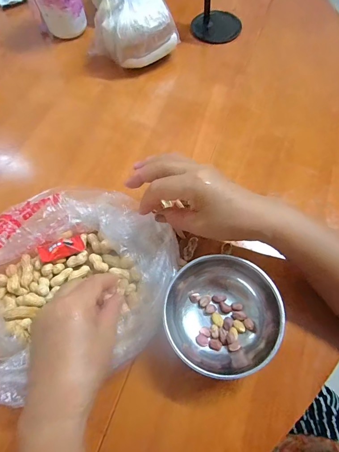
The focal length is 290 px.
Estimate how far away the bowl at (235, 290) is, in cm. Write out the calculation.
Opposite edges: (225, 254), (226, 380)
Actual size ≈ 13.4 cm
Size in the image = sqrt((226 - 225)^2 + (380 - 254)^2) = 126 px
Depth = focal length * actual size / size in the image = 290 * 13.4 / 126 = 30.8 cm
